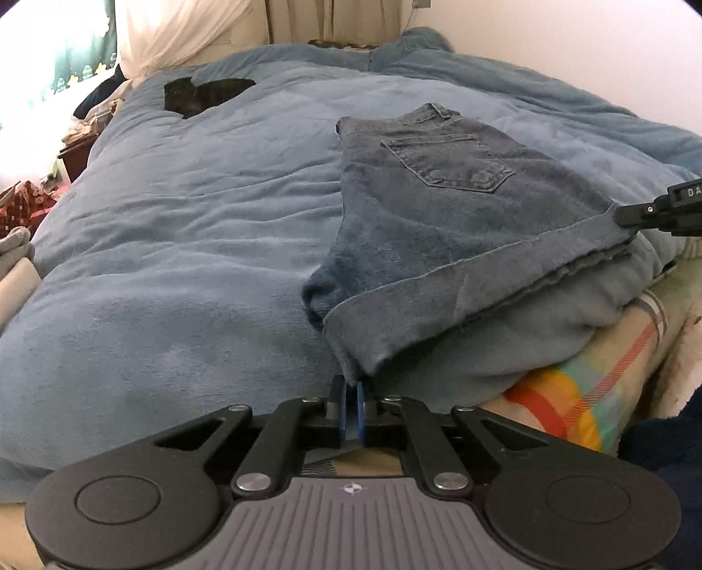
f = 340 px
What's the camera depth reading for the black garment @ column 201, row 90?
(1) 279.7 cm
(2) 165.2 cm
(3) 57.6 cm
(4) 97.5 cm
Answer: 4
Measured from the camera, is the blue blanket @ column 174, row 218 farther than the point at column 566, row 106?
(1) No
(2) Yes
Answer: 1
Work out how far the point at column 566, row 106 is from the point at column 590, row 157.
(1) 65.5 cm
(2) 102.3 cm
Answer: 1
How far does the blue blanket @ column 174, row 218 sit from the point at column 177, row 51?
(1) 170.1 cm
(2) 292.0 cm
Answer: 1
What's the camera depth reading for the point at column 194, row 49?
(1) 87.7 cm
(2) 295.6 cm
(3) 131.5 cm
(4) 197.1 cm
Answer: 3
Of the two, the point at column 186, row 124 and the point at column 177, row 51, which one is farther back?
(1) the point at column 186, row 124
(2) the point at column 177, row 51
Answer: 2
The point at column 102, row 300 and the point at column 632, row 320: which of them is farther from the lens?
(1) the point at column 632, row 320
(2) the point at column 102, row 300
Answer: 1
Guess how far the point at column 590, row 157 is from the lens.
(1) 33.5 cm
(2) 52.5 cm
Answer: 1
